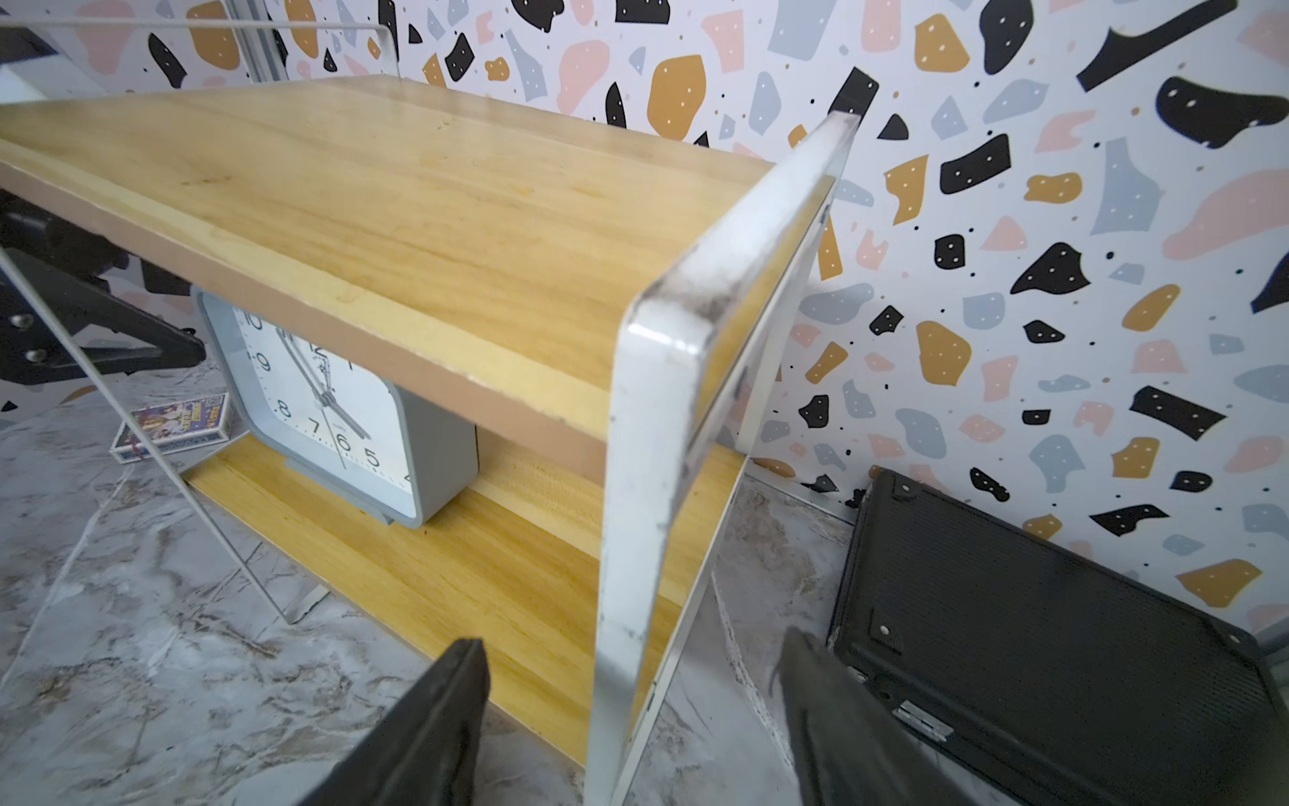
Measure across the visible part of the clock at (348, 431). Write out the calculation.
Actual span ≈ 15.8 cm
Endpoints: (220, 366), (461, 489)
Span in the image = √((461 - 220)² + (489 - 366)²) = 271 px
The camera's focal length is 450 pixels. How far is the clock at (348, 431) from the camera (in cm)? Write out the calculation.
Distance = focal length × actual span / span in the image = 450 × 15.8 / 271 = 26.2 cm
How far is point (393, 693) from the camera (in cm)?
33.5
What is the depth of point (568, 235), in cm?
13.2
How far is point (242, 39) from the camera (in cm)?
57.6
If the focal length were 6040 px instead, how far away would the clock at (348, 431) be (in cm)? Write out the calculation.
Distance = focal length × actual span / span in the image = 6040 × 15.8 / 271 = 352.1 cm
